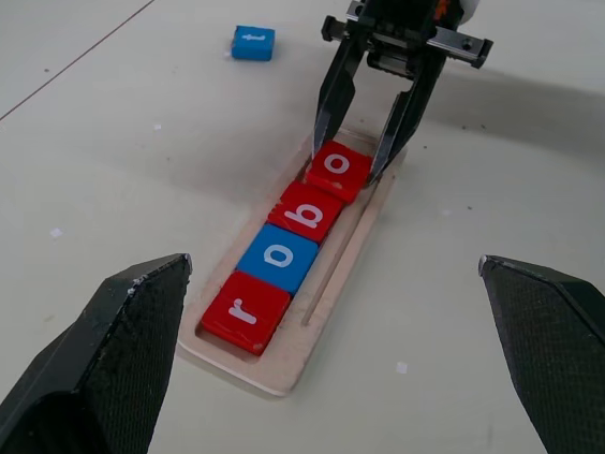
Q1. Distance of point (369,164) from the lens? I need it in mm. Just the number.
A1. 232

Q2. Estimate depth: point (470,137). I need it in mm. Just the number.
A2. 270

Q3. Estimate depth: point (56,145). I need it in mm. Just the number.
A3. 253

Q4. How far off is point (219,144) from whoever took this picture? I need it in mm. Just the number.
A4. 260

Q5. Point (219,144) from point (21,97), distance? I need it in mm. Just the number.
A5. 142

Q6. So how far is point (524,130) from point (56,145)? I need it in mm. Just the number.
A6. 295

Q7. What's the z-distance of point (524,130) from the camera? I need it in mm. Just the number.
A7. 277

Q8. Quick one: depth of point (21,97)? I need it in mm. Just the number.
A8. 278

